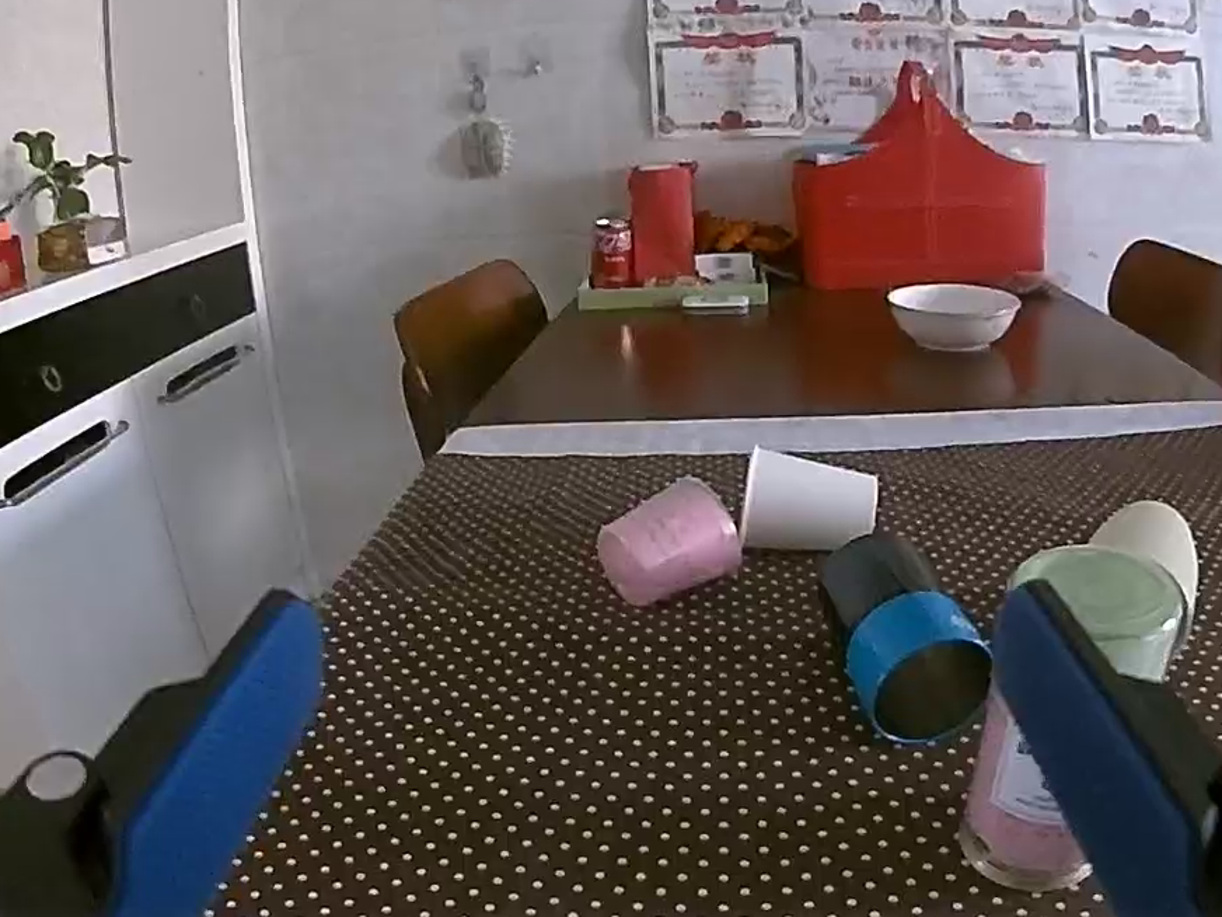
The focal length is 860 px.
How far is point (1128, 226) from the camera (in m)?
1.516
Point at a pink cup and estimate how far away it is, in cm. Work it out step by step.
Position in the image: (671, 541)
Endpoints: (607, 575), (727, 515)
Size in pixels = √((727 - 607)² + (575 - 515)²) = 134 px
True size ≈ 8.4 cm
Depth = focal length · true size / size in pixels = 860 · 8.4 / 134 = 53.9 cm
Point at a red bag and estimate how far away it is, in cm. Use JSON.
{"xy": [928, 205], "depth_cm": 134.2}
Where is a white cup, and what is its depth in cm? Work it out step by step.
Position in the image: (803, 504)
Endpoints: (745, 496), (875, 517)
Size in pixels = √((875 - 745)² + (517 - 496)²) = 132 px
True size ≈ 9.0 cm
Depth = focal length · true size / size in pixels = 860 · 9.0 / 132 = 58.6 cm
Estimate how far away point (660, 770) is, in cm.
38.7
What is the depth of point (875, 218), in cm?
135.8
